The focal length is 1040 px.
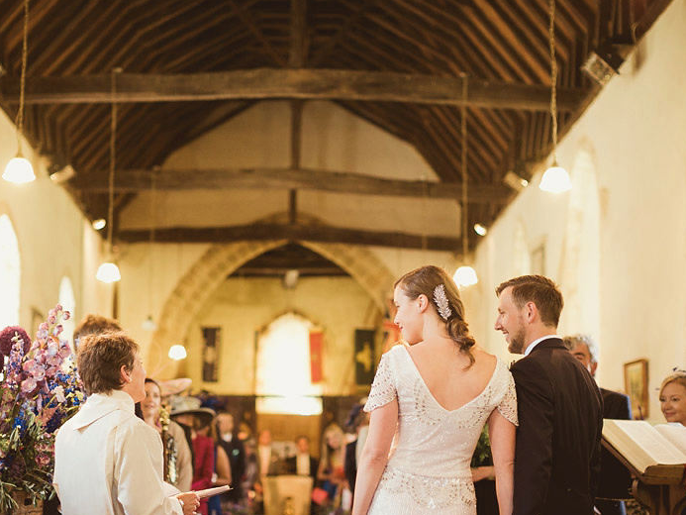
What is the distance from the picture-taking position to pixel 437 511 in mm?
2742

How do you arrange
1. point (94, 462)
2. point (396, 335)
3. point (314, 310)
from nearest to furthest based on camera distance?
1. point (94, 462)
2. point (396, 335)
3. point (314, 310)

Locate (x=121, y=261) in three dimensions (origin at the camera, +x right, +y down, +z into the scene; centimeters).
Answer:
(-339, 7, 1572)

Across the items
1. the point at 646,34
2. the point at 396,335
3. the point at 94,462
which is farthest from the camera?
the point at 396,335

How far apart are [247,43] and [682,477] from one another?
11.4 m

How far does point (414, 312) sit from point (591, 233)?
23.7 feet

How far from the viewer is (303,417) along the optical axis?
1826cm

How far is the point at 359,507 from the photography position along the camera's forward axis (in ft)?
9.19

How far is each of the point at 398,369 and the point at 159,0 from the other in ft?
29.2

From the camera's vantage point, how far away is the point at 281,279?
19.8 meters

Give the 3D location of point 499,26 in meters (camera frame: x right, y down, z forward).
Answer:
(1.48, -2.19, 9.89)

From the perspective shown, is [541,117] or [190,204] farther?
[190,204]

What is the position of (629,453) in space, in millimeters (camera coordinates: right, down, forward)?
(952, 651, 3481)

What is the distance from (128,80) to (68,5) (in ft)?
2.83

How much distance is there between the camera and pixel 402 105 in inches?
574

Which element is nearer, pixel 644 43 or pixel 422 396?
pixel 422 396

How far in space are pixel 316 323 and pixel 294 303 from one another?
0.60 meters

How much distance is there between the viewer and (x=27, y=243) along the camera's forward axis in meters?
10.2

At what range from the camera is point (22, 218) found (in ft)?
33.0

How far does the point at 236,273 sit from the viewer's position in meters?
19.5

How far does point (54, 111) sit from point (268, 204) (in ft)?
17.9

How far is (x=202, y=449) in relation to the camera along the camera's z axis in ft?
21.4

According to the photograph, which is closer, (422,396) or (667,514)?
(422,396)
